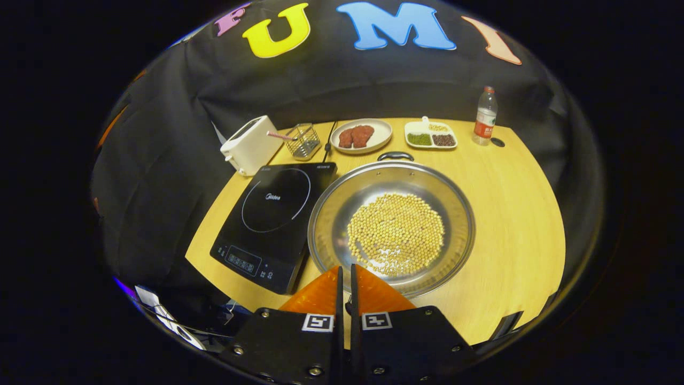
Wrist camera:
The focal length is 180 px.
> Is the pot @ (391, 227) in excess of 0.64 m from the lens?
No.
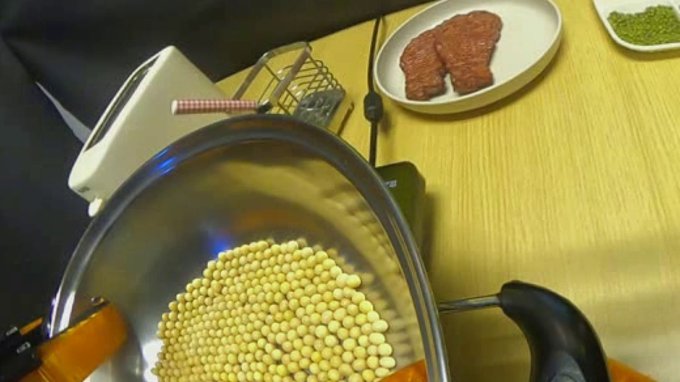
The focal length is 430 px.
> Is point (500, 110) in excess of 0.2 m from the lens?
Yes.
